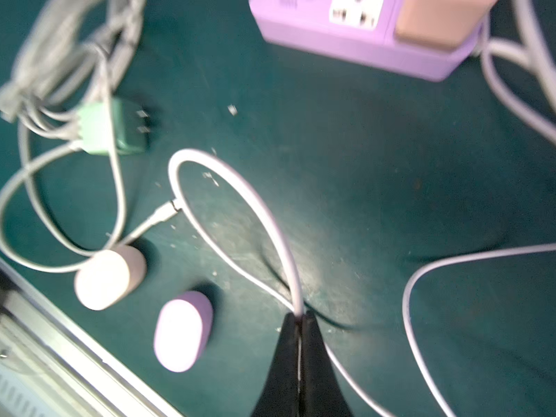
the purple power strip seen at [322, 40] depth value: 17 cm.
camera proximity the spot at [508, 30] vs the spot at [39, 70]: The spot at [508, 30].
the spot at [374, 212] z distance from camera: 19 cm.
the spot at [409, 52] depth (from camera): 15 cm.
